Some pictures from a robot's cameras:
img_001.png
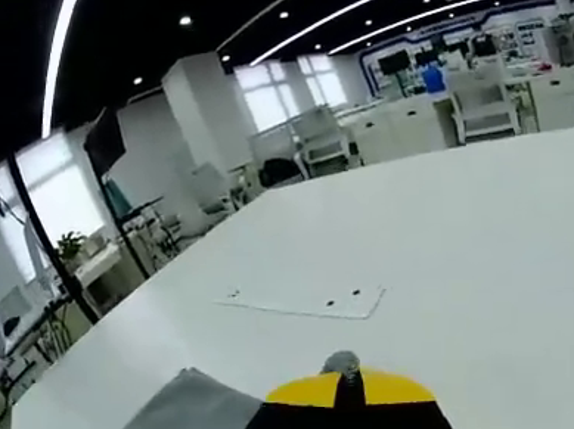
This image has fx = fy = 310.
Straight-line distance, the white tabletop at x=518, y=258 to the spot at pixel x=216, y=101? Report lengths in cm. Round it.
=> about 484 cm
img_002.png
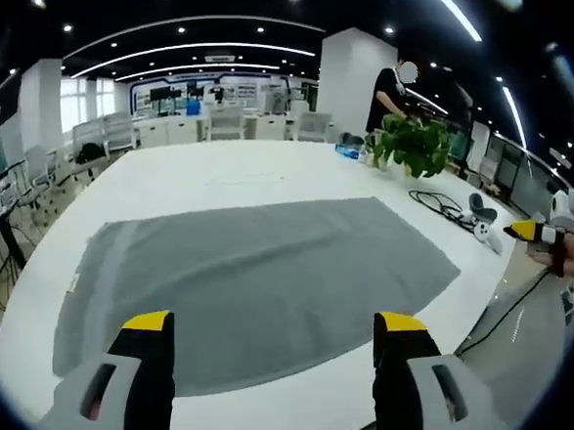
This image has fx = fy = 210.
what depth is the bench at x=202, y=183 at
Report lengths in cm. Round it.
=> about 54 cm
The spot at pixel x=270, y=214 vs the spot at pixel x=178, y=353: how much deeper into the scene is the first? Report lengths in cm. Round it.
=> about 27 cm
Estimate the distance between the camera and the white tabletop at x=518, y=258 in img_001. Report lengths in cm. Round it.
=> about 27 cm
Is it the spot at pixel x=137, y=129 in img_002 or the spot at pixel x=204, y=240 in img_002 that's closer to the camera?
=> the spot at pixel x=204, y=240 in img_002
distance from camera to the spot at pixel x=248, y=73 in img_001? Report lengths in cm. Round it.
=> about 586 cm
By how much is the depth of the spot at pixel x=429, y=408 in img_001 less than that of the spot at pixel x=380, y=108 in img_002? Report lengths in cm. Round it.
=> 148 cm
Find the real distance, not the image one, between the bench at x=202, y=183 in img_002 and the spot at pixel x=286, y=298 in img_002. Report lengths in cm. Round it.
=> about 41 cm
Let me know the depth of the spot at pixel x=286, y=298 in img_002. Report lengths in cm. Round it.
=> about 26 cm
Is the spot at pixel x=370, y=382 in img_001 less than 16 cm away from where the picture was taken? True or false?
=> true
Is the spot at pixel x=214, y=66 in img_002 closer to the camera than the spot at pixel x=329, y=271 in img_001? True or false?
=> false
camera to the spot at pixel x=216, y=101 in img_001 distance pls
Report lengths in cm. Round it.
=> about 455 cm
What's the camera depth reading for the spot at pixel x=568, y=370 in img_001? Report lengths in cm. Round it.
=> about 13 cm
